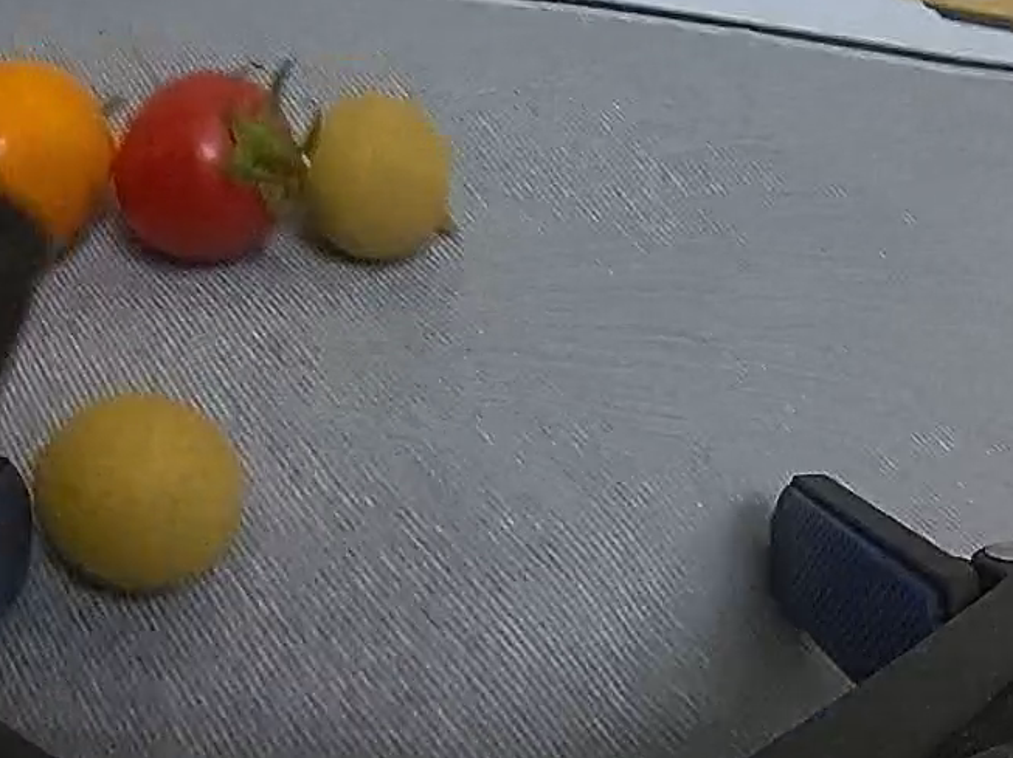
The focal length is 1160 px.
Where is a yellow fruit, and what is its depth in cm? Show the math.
Position in the image: (134, 479)
Edge pixels: (68, 420), (212, 563)
Size in pixels = sqrt((212 - 68)**2 + (563 - 420)**2) = 203 px
Physical size ~ 2.6 cm
Depth = focal length * physical size / size in pixels = 1160 * 2.6 / 203 = 14.9 cm
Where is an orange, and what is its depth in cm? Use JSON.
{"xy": [22, 123], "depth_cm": 17.9}
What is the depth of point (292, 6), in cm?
25.4
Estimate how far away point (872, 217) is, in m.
0.205
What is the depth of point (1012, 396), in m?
0.171
